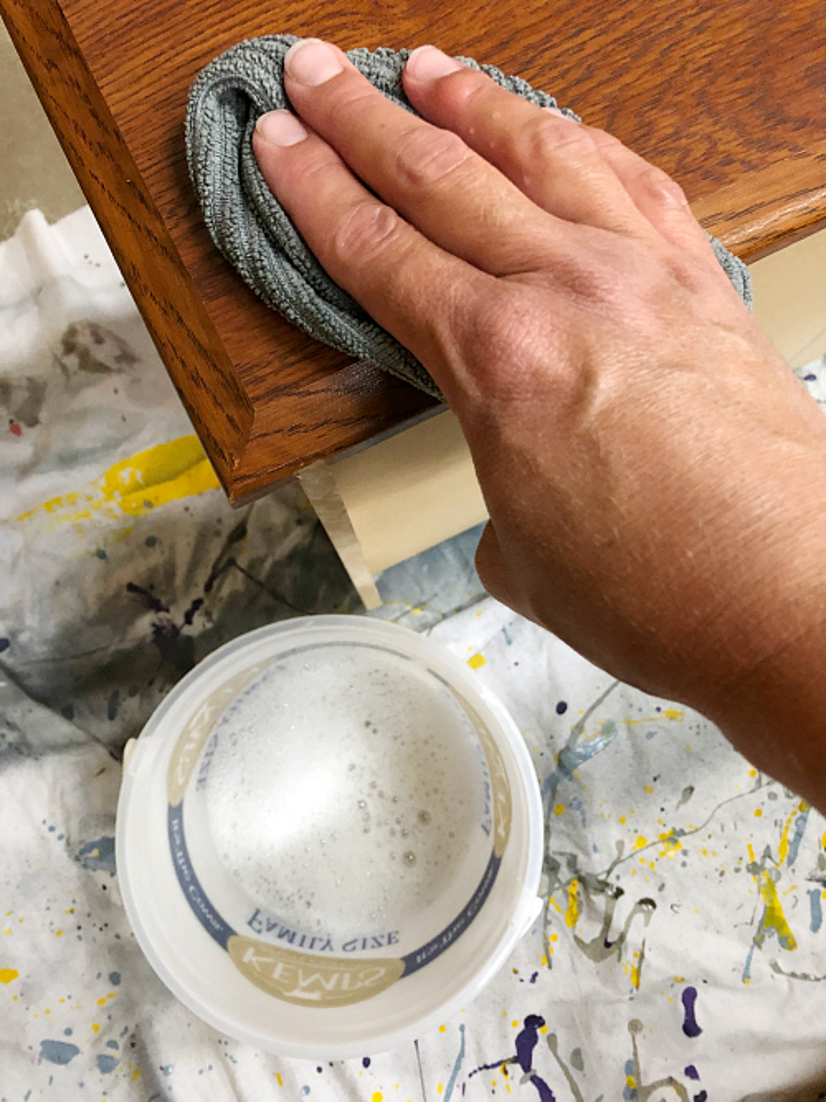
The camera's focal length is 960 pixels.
The z-distance from the camera to the white plastic tub is 49.7 cm.
The white plastic tub is roughly 21.2 cm across.
